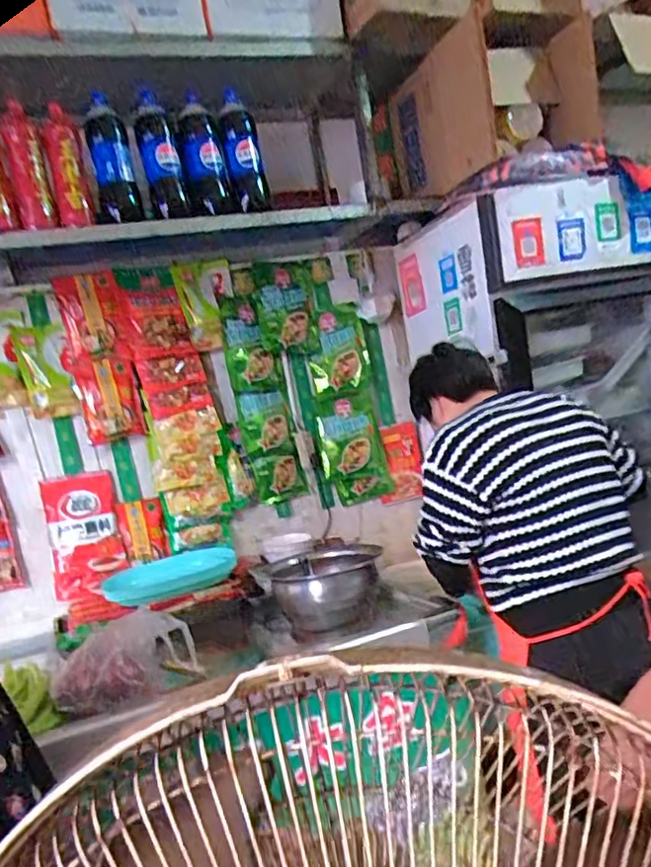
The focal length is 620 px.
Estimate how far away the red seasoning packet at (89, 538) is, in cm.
177.7
